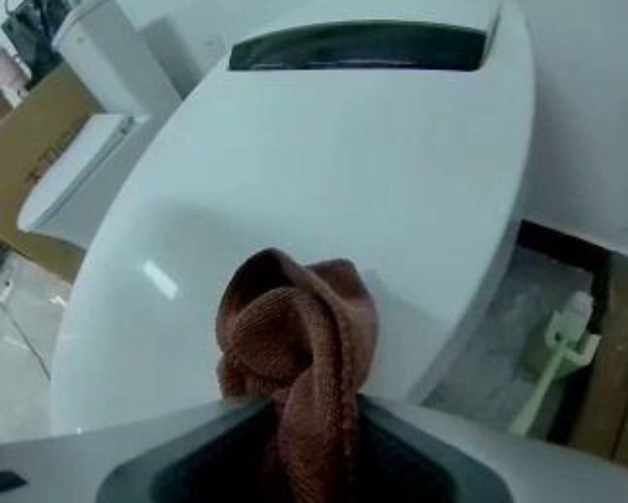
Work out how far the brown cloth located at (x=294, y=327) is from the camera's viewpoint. 4.3 in
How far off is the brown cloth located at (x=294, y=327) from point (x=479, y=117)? 7.0 in
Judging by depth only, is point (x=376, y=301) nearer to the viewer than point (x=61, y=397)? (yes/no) Yes
